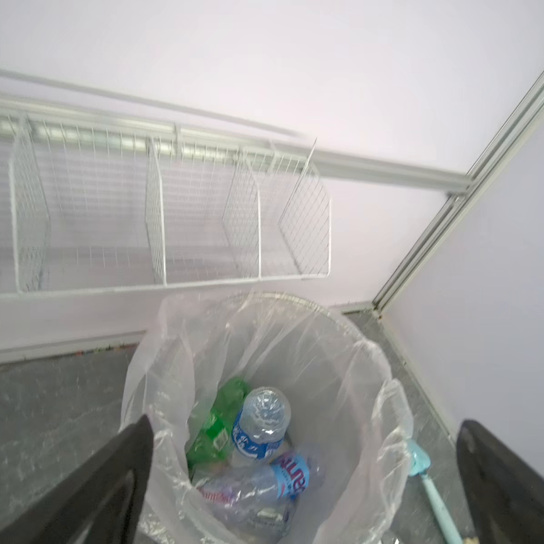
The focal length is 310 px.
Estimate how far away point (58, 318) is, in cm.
51.8
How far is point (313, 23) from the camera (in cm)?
36.8
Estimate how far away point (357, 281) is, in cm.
82.9
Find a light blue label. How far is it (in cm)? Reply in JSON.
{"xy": [289, 467], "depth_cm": 41.3}
